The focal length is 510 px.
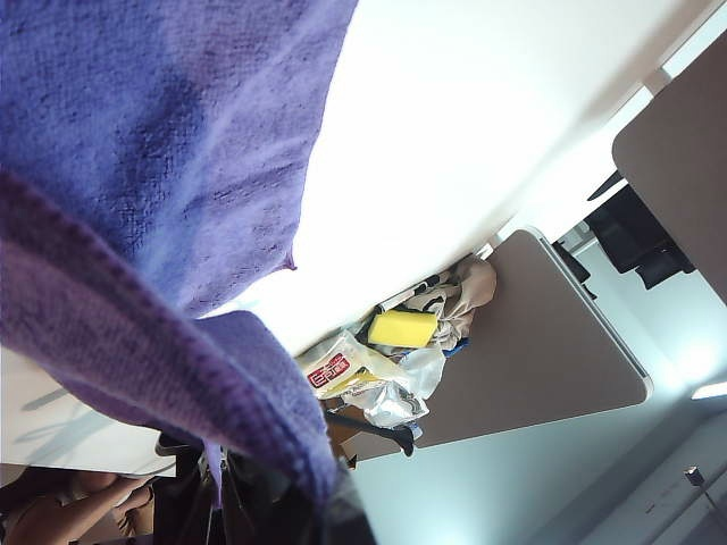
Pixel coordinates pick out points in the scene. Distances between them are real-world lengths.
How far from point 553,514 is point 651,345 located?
2.117 meters

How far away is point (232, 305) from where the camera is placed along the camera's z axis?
411mm

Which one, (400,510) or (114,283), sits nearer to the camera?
(114,283)

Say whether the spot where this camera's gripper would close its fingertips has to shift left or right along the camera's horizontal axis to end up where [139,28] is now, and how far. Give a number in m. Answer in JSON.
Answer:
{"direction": "left", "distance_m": 0.053}

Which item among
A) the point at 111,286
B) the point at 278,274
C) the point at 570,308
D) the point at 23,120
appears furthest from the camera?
the point at 570,308

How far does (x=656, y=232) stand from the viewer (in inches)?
86.55

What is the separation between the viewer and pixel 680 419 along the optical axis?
556.2cm

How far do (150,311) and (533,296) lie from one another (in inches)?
30.63

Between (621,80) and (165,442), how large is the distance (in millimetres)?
512

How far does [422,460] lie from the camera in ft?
15.928

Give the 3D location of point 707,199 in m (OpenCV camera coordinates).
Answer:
(0.344, -0.077, 0.535)

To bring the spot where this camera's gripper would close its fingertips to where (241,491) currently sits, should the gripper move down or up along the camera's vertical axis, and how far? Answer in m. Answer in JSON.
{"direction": "down", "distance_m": 0.097}

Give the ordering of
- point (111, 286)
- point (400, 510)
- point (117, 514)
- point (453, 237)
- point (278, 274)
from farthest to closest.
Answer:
point (400, 510), point (117, 514), point (453, 237), point (278, 274), point (111, 286)

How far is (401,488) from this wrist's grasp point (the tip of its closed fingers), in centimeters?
506.2

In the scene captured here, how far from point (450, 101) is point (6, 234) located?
0.237 metres

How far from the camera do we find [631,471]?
5336 mm

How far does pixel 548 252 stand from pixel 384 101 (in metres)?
0.606

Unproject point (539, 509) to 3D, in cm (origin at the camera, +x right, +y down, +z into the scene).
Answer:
(163.7, 232.7, 512.3)

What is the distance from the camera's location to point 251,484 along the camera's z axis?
0.340 m

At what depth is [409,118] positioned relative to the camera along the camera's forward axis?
299mm

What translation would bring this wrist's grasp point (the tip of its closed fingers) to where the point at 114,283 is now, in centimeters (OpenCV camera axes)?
(-7.8, -3.5, 7.9)

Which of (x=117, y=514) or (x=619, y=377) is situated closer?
(x=619, y=377)

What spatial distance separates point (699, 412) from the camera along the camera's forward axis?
18.268ft

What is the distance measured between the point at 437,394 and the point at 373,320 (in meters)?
0.543

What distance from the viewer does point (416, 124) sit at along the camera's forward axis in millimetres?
312

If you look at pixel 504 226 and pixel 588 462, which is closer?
pixel 504 226

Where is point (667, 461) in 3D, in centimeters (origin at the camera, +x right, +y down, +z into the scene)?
(298.0, 190.3, 525.0)
